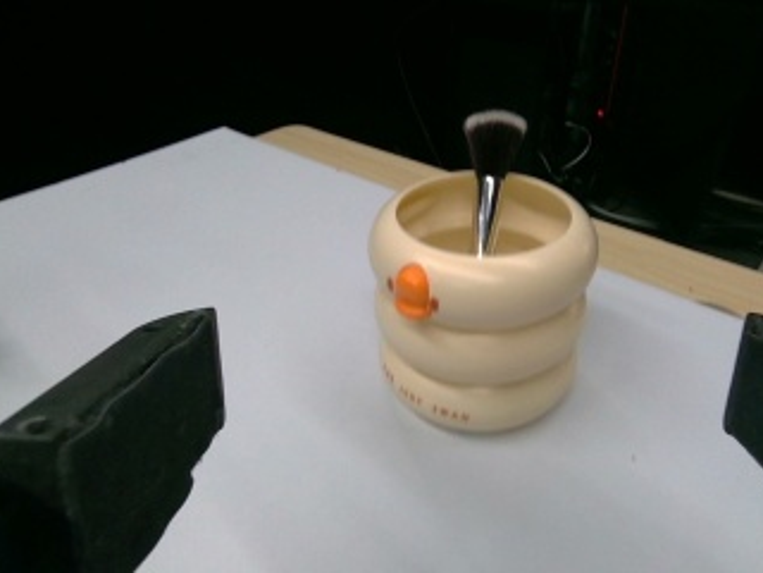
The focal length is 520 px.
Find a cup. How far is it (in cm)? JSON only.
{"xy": [482, 313], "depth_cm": 20.5}
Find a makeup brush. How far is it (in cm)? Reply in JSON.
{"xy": [489, 177], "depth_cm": 24.9}
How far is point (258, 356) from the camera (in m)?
0.30
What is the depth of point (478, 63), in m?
1.31
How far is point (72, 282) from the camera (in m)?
0.37
